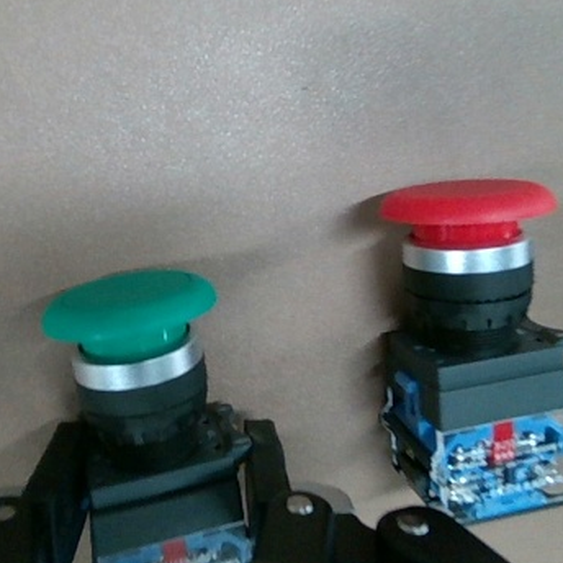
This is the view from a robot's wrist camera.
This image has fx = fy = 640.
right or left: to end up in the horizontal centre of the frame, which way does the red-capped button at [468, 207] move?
left
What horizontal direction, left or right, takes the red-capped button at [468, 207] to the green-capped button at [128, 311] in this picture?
left
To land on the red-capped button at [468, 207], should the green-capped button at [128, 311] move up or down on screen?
up
